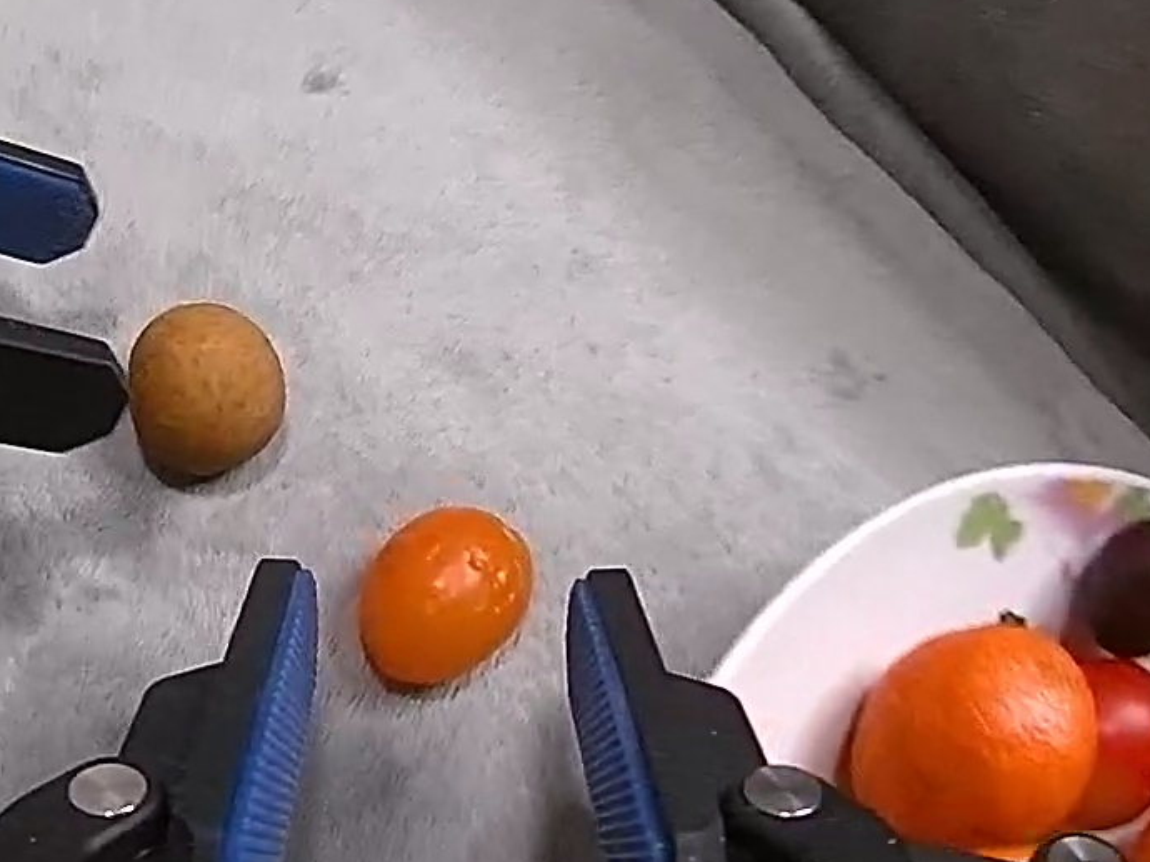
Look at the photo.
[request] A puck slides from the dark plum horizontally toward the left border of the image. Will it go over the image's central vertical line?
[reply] Yes
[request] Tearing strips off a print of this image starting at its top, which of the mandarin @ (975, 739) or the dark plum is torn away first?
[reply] The dark plum
